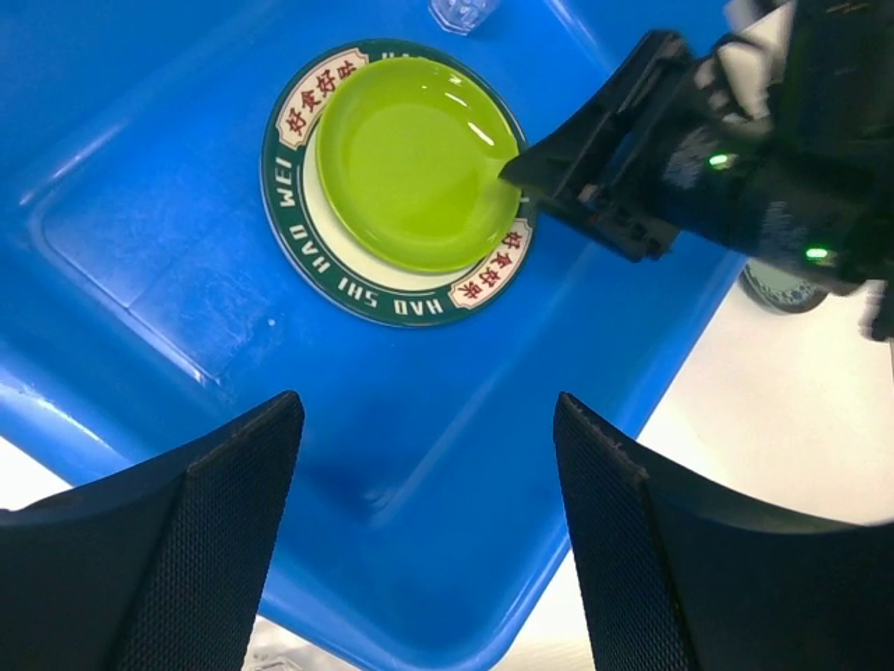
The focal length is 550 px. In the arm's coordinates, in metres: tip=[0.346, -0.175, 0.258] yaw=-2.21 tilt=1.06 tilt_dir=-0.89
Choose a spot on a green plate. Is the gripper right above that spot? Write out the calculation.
Green plate: at (416, 143)
Where the gripper would land: (295, 405)
Error right in the picture ≈ 0.070 m
Error up in the picture ≈ 0.183 m
Picture right, in the arm's axes = (cos(yaw), sin(yaw)) = (cos(-2.21), sin(-2.21)) = (-0.597, -0.803)
Picture up, in the arm's axes = (-sin(yaw), cos(yaw)) = (0.803, -0.597)
Move = error right × picture right + error up × picture up = 0.070 × (-0.597, -0.803) + 0.183 × (0.803, -0.597) = (0.105, -0.165) m
Target = tip + move = (0.346, -0.175) + (0.105, -0.165) = (0.451, -0.340) m
Length of the move = √(0.105² + (-0.165)²) = 0.196 m
Lined up (within 0.02 m)? 0.196 ≥ 0.02, so no
